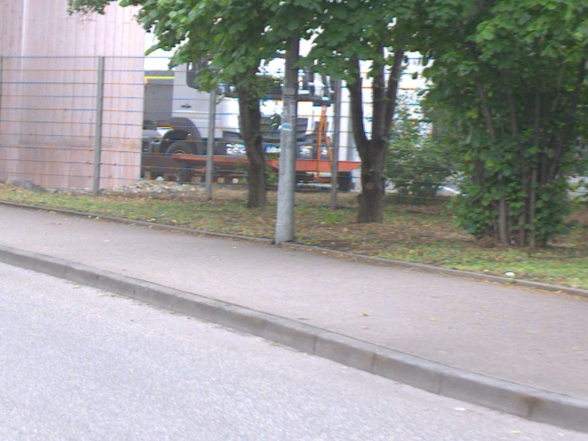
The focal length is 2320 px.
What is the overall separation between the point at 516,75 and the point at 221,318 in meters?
7.98

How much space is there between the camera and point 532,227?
23.5 meters

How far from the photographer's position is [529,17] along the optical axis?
20.9m

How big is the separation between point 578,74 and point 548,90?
3.82 ft

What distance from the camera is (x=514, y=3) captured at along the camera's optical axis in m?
22.0

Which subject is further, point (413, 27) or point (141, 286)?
point (413, 27)

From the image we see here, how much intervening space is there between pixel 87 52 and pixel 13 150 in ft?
7.04

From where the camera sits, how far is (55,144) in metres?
37.0

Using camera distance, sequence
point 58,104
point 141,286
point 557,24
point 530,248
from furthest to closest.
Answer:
point 58,104 > point 530,248 > point 557,24 > point 141,286

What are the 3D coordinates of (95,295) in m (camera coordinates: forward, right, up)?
(18.43, -1.57, -0.59)

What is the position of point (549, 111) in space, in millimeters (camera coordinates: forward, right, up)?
(23658, 2601, 1099)

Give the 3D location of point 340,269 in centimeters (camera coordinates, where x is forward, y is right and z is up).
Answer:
(2044, 40, -43)

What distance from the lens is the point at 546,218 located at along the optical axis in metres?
23.4

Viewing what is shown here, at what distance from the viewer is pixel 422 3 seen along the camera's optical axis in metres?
21.7

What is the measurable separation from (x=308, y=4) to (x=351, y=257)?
2487 millimetres

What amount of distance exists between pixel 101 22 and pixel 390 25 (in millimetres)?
15618

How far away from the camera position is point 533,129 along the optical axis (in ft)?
77.1

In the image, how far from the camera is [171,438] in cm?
1076

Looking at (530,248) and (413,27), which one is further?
(530,248)

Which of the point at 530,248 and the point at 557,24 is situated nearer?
the point at 557,24

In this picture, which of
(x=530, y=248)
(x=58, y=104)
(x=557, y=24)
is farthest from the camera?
(x=58, y=104)

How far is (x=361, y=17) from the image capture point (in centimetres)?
2164

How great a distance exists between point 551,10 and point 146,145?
1703 cm
